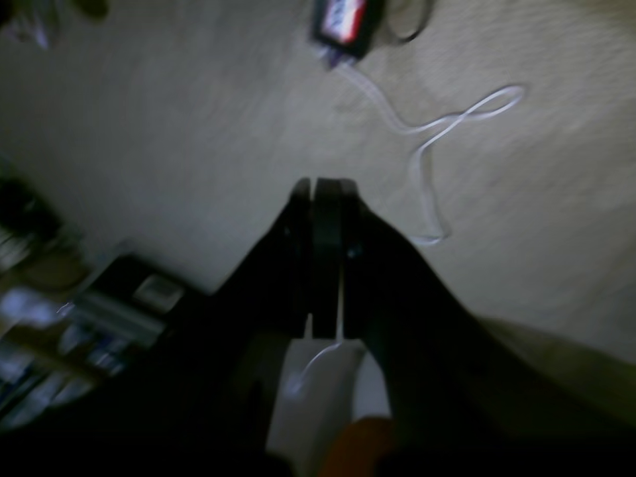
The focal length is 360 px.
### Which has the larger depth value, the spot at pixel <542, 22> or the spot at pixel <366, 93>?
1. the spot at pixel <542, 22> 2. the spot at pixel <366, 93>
2

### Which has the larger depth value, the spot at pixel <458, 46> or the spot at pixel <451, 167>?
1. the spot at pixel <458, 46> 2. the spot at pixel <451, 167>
2

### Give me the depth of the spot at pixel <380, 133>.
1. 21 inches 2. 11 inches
2

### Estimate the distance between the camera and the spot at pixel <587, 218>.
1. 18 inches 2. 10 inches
2

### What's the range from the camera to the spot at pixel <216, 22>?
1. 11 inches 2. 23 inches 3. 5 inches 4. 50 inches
1

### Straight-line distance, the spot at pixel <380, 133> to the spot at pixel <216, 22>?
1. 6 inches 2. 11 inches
1

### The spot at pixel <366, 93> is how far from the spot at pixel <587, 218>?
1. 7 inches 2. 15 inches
1

